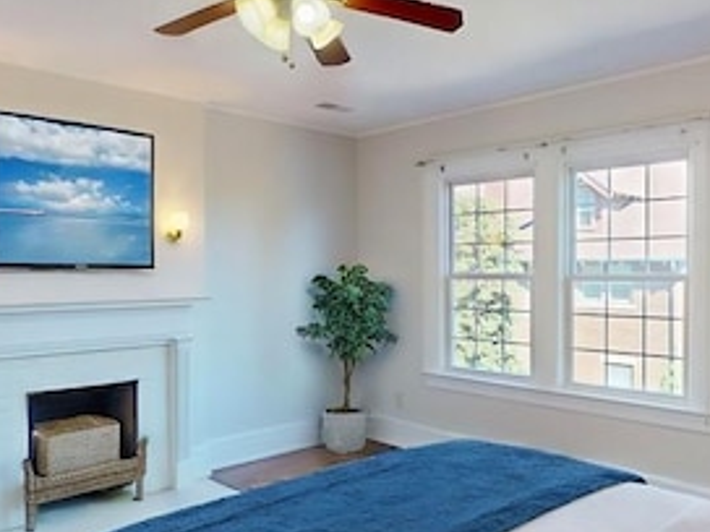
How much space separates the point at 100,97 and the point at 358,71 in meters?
1.59

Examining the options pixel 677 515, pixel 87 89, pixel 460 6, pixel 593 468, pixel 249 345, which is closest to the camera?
pixel 677 515

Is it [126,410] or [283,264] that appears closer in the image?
[126,410]

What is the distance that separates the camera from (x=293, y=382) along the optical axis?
5.48 m

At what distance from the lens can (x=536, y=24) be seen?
10.7 ft

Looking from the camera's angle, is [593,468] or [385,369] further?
[385,369]

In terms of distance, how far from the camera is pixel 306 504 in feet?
7.11

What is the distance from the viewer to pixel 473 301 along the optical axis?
5085 mm

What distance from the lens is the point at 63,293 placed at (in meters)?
4.30

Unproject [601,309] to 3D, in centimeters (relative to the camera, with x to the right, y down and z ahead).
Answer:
(157, 27, 429)

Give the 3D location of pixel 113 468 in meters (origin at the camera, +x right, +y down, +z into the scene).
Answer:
(-1.37, 1.18, 4.23)

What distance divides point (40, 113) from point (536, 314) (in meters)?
3.22

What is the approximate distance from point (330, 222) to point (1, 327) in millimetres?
2503

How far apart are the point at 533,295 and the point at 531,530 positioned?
9.24 ft

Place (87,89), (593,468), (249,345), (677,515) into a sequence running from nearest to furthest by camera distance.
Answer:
(677,515)
(593,468)
(87,89)
(249,345)

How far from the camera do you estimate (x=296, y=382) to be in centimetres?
549

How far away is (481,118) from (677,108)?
144 centimetres

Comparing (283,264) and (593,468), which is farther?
(283,264)

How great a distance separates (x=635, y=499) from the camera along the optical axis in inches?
84.2

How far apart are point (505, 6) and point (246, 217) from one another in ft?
8.91

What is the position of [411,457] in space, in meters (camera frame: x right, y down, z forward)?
(0.22, 0.73, 2.63)

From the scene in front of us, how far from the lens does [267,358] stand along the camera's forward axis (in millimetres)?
5341

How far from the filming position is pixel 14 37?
366 cm
